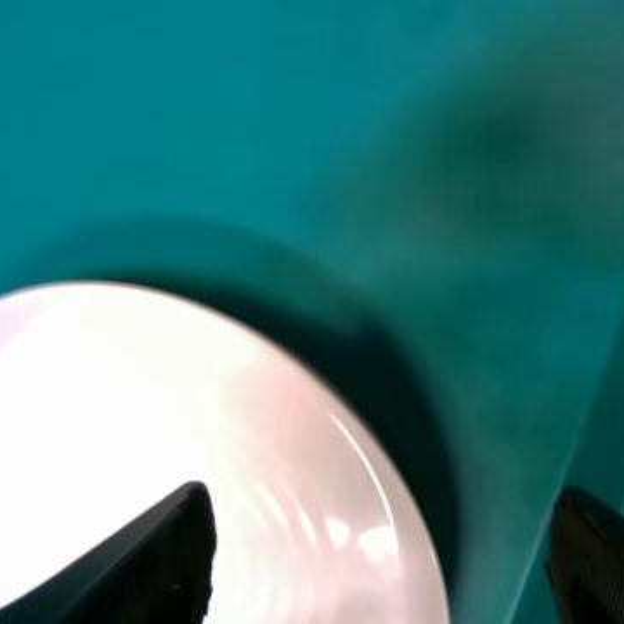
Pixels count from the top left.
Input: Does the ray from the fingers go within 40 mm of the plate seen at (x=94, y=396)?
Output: no
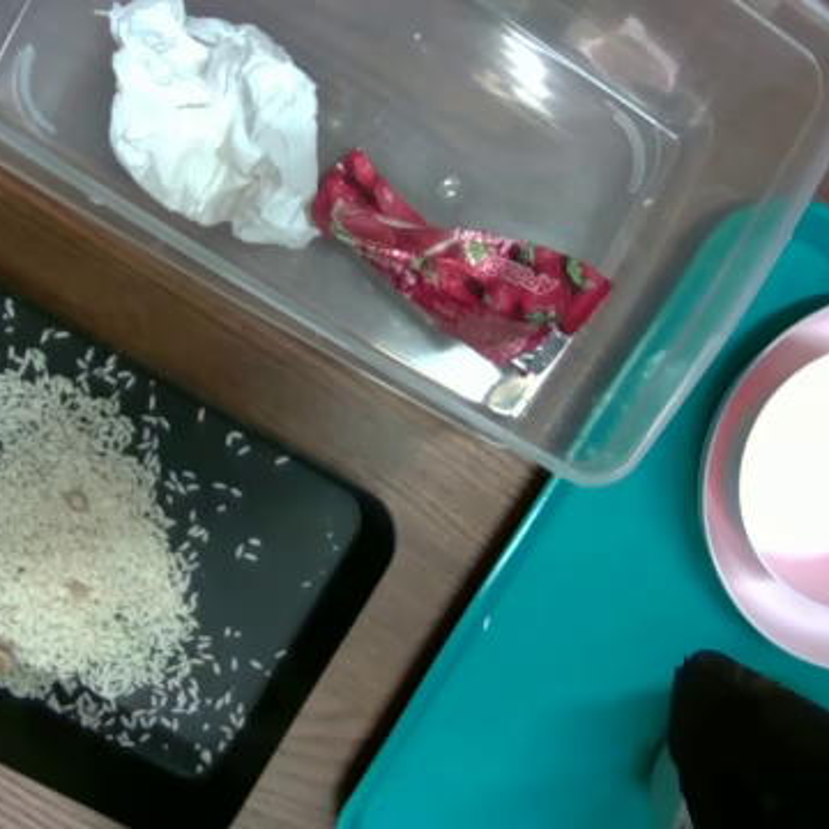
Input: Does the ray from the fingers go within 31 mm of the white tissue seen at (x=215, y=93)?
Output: no
